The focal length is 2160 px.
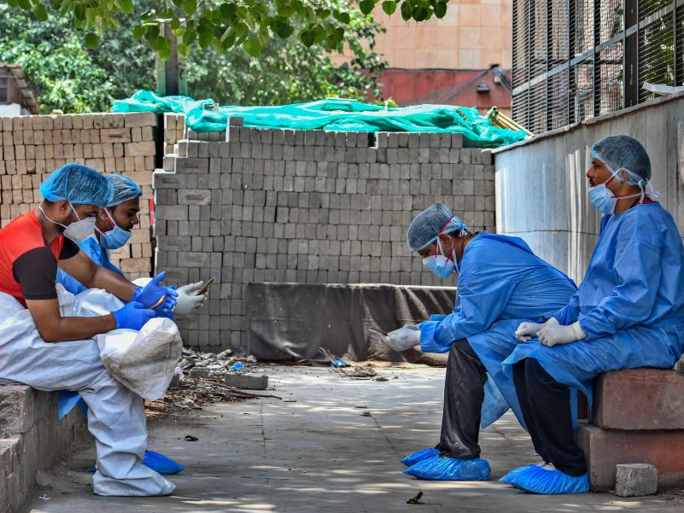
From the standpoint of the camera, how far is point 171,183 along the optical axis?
2181cm

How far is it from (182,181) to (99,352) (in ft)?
40.0

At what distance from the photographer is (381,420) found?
15.1 m

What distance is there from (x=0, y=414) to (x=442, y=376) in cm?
1128

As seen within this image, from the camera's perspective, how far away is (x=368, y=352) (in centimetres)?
2201

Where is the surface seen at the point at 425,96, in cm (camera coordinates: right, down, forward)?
(232, -444, 6011)

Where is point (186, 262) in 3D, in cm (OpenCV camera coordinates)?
(-157, 6, 2181)

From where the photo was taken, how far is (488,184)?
74.1 feet

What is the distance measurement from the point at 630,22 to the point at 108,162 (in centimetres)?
971

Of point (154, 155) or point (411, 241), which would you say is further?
point (154, 155)

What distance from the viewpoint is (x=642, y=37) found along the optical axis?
14569mm

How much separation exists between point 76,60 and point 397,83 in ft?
61.4

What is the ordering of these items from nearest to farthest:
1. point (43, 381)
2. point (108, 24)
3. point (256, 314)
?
point (43, 381) < point (108, 24) < point (256, 314)

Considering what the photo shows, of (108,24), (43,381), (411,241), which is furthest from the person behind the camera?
(108,24)

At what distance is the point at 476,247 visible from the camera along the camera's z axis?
37.5 ft

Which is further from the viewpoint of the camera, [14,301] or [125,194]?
[125,194]

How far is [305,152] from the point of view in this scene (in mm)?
22127

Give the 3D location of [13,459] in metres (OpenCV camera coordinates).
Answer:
(-1.35, 0.84, 8.91)

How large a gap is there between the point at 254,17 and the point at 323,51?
3400 cm

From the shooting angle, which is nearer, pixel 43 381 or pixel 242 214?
pixel 43 381

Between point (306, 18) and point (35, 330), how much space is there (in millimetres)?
6925

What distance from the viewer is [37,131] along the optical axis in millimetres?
23671

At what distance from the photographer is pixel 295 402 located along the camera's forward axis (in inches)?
657
